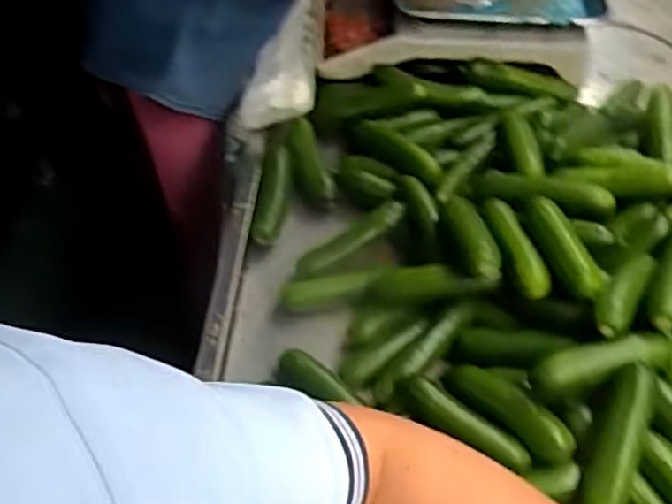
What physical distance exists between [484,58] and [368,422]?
0.544 meters

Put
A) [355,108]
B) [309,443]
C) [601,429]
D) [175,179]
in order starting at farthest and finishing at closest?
[175,179]
[355,108]
[601,429]
[309,443]

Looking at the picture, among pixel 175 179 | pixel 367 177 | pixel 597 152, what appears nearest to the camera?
pixel 597 152

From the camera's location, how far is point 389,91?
2.599ft

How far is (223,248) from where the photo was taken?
708 millimetres

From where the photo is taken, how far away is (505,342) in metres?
0.584

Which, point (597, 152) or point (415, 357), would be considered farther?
point (597, 152)

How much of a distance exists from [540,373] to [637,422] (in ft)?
0.253

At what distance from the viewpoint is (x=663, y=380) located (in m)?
0.510

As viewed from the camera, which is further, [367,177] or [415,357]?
[367,177]

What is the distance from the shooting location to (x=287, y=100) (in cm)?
77.2

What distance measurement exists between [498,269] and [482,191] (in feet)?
0.366

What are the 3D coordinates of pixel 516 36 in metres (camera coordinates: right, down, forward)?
(0.199, -0.234, 0.783)

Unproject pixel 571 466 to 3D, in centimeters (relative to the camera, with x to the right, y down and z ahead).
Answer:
(18.0, 16.3, 51.5)

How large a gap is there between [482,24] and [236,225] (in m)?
0.343

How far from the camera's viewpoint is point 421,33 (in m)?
0.789

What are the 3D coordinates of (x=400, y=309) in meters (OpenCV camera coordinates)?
(0.059, 0.052, 0.630)

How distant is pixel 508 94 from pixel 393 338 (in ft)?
1.175

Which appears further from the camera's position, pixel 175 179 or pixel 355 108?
pixel 175 179

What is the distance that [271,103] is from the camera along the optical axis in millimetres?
768

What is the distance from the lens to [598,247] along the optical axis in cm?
60.6

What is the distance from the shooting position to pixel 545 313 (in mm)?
609

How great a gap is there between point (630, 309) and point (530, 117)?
0.312 metres
